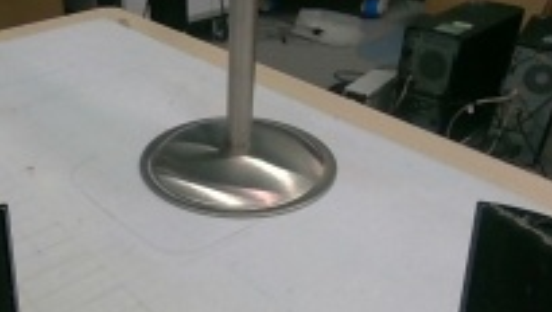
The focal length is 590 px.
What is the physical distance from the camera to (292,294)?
1.071ft

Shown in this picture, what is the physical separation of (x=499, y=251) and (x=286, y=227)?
29.2 cm

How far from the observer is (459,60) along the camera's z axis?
5.513ft

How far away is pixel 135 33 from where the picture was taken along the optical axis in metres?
0.707

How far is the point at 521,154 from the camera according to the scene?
1.788m

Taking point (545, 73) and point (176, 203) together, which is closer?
point (176, 203)

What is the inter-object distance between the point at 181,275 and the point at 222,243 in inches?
1.52

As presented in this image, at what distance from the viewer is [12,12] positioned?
192.1cm

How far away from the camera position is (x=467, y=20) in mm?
1787

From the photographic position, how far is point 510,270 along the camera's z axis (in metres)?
0.091

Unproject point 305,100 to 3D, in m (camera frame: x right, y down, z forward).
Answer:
(0.025, -0.050, 0.561)

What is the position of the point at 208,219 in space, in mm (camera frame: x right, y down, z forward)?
(-45, 42, 384)

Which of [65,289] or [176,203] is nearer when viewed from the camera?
[65,289]

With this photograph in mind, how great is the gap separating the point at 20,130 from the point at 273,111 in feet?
0.729

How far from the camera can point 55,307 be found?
30.1 cm

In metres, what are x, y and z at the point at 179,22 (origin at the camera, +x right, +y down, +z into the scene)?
(-0.267, -0.359, 1.607)

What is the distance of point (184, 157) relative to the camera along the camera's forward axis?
0.442 m

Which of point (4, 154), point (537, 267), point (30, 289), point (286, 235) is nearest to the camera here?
point (537, 267)

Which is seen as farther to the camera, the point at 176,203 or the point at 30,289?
the point at 176,203

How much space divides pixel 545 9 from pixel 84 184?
2.343 meters

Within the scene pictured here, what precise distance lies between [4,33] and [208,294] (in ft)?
1.935

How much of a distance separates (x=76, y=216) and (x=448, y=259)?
235 millimetres

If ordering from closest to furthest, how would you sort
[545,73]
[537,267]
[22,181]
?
[537,267]
[22,181]
[545,73]
